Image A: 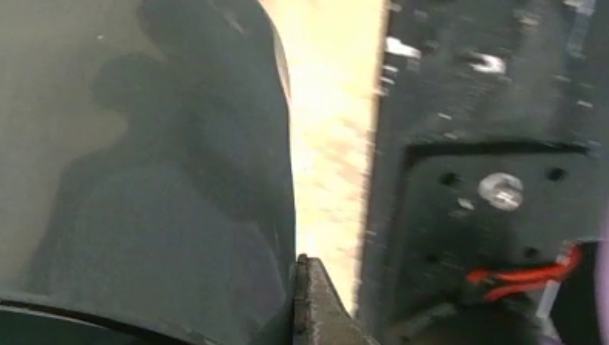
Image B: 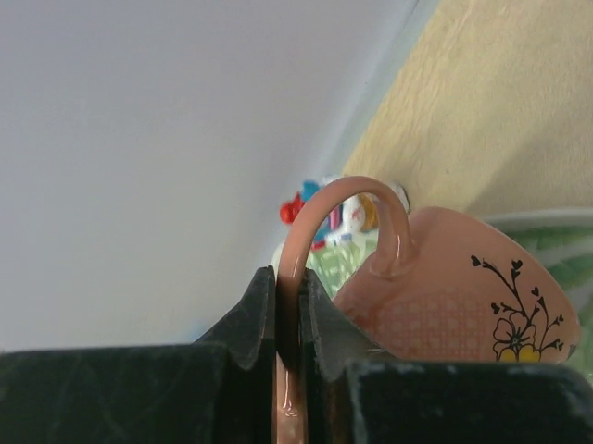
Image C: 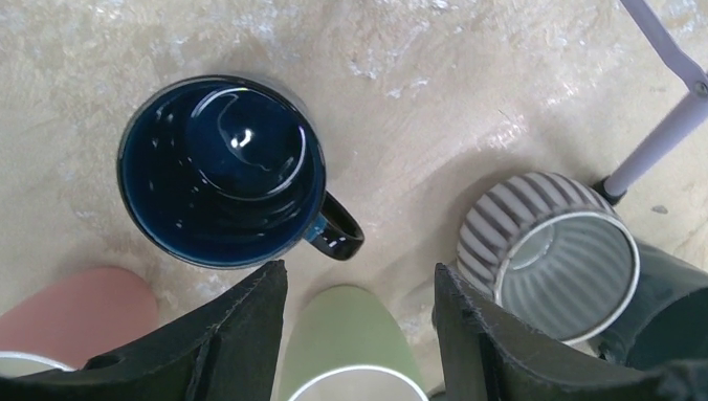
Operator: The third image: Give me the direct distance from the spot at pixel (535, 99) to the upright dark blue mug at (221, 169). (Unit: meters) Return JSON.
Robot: {"value_m": 0.205}
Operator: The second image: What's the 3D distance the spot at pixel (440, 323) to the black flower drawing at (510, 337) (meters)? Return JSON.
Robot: {"value_m": 0.023}
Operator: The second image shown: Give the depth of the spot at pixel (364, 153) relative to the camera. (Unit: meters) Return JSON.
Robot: {"value_m": 0.281}
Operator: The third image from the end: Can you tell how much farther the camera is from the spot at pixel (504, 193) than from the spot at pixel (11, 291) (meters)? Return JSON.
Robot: {"value_m": 0.177}
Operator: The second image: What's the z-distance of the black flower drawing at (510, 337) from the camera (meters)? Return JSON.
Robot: {"value_m": 0.124}
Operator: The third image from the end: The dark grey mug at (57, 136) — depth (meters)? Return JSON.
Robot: {"value_m": 0.090}
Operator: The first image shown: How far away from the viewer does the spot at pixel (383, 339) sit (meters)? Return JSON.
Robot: {"value_m": 0.291}
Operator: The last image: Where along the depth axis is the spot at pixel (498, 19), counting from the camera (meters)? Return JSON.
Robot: {"value_m": 0.270}
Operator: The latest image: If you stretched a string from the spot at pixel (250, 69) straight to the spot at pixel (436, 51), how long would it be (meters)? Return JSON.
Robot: {"value_m": 0.112}
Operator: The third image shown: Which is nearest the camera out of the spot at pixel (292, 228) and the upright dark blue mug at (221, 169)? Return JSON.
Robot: {"value": "spot at pixel (292, 228)"}
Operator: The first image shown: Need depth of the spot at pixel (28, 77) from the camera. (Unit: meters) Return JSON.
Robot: {"value_m": 0.097}
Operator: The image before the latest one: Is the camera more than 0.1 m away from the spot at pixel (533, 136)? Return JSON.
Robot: {"value": true}
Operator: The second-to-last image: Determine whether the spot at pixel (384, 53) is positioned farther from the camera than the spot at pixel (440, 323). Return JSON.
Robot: {"value": true}
